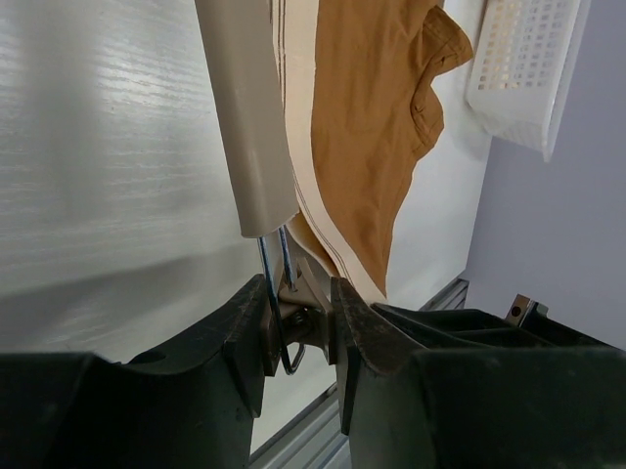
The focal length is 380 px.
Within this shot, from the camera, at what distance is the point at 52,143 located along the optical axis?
0.118m

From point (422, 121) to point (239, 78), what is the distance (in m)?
0.277

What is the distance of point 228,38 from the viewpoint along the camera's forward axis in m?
0.094

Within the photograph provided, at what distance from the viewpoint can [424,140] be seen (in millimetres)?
360

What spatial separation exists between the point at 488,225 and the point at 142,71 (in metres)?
0.775

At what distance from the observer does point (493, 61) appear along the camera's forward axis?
1.528ft

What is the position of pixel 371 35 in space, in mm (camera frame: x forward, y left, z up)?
(252, -37, 136)

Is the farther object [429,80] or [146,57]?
[429,80]

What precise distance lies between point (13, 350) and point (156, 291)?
0.053 meters

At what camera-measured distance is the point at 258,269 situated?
0.217m

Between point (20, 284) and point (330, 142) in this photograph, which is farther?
point (330, 142)

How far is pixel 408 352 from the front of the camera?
74 mm

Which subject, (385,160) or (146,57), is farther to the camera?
(385,160)

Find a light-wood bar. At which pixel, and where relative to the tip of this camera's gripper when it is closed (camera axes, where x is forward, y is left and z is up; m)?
(249, 127), offset (-0.048, 0.012, 0.046)

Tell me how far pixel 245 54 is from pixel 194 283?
114 mm

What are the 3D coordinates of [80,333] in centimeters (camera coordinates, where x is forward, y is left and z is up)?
(13.9, 8.6, -3.4)

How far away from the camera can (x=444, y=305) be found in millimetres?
684

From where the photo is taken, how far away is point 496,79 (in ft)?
1.518
